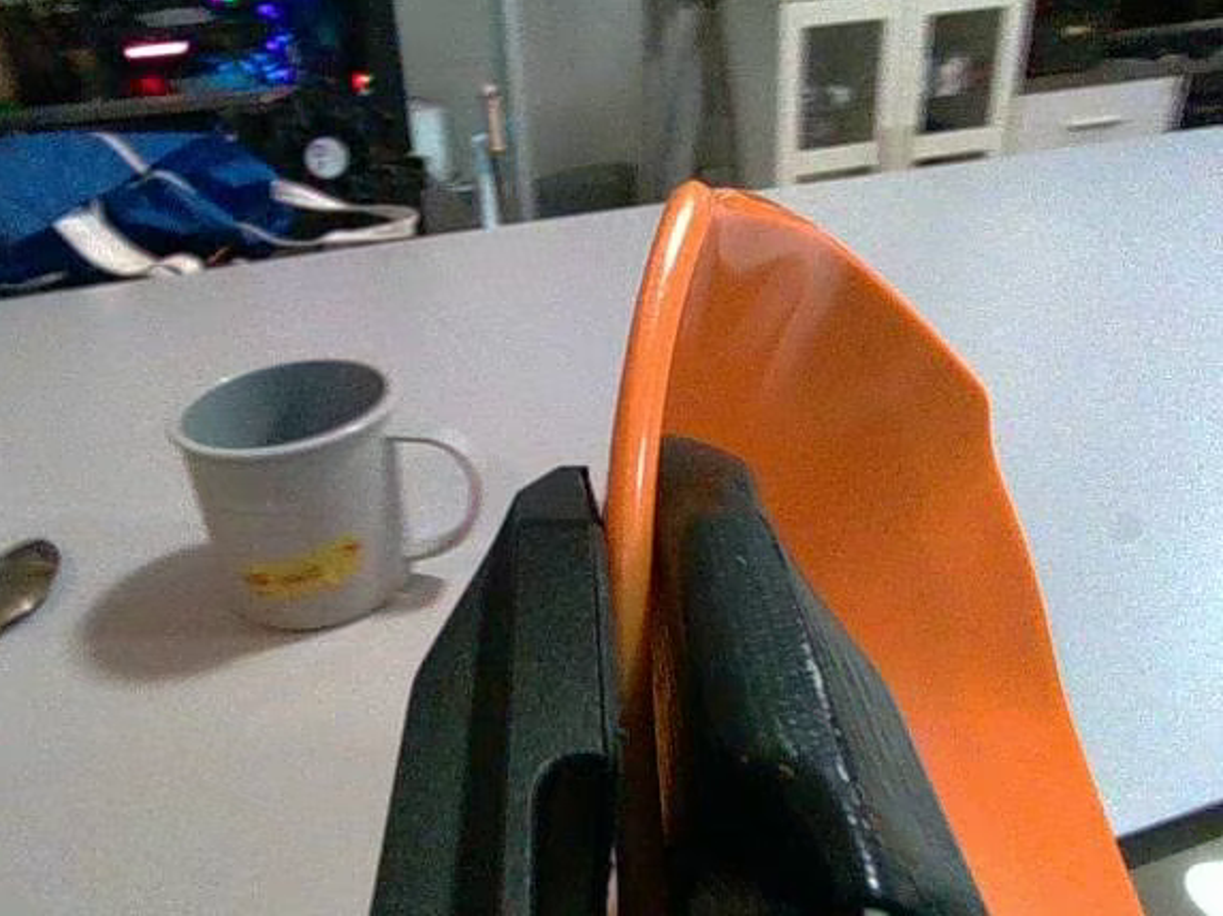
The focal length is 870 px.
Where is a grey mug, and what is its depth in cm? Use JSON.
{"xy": [302, 487], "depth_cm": 28.7}
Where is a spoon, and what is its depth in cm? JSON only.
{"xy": [3, 592], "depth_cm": 33.8}
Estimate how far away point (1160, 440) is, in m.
0.376
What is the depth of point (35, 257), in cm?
81.4
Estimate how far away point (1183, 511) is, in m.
0.329
